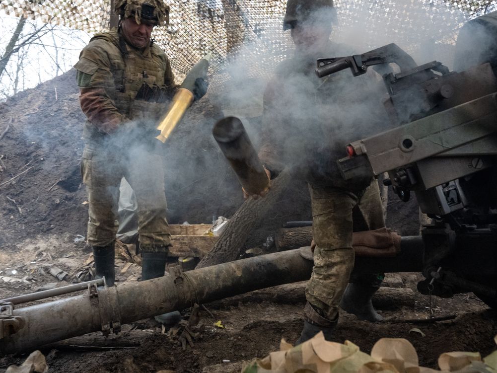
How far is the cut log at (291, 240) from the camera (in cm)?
466.0
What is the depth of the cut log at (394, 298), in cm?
380.7
